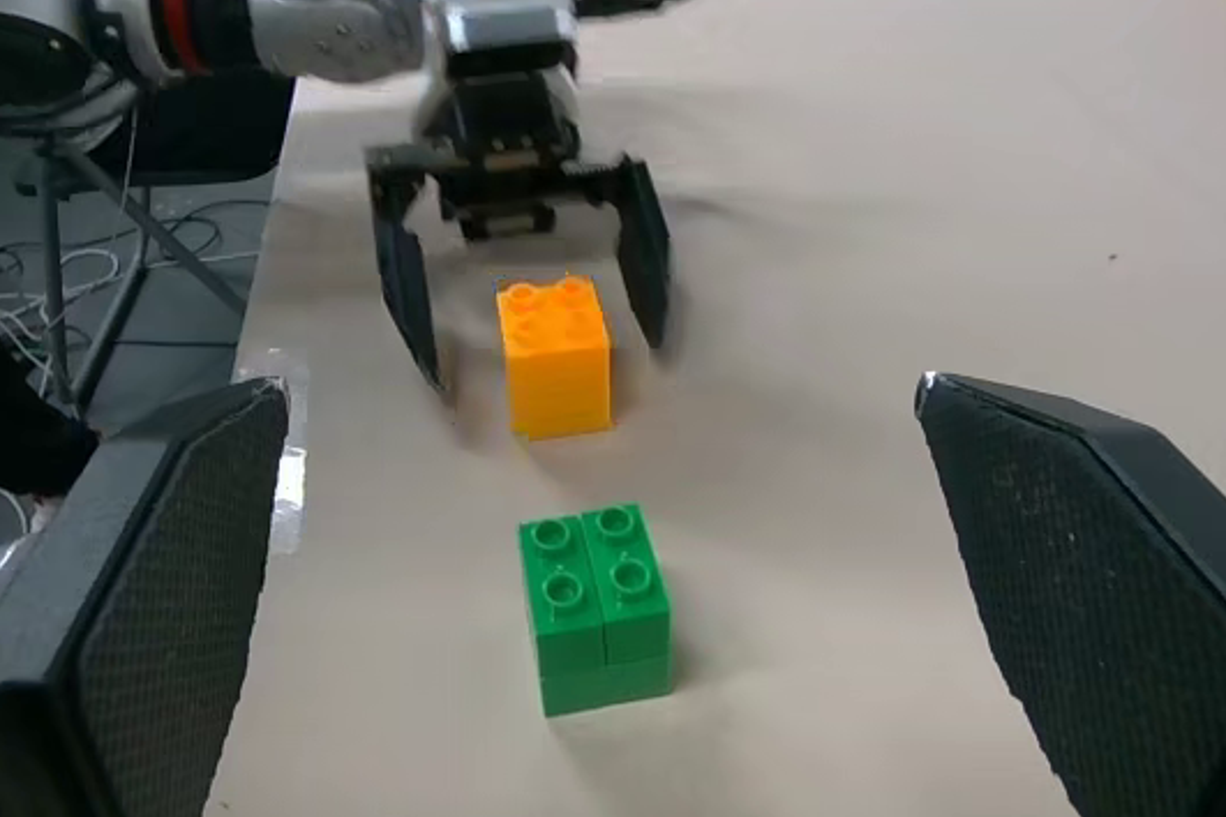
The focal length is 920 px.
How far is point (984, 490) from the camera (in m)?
0.088
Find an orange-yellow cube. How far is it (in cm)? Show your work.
Location: (557, 340)
Edge pixels: (549, 286), (566, 436)
Size in pixels = sqrt((566 - 549)**2 + (436 - 286)**2) = 151 px
Real size ~ 4.6 cm
Distance = focal length * real size / size in pixels = 920 * 4.6 / 151 = 28.0 cm
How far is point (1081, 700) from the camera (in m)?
0.074
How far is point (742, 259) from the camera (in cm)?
34.8
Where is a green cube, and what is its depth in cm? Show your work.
Location: (624, 559)
Edge pixels: (614, 506), (642, 658)
Size in pixels = sqrt((642 - 614)**2 + (658 - 506)**2) = 155 px
Real size ~ 3.4 cm
Distance = focal length * real size / size in pixels = 920 * 3.4 / 155 = 20.2 cm
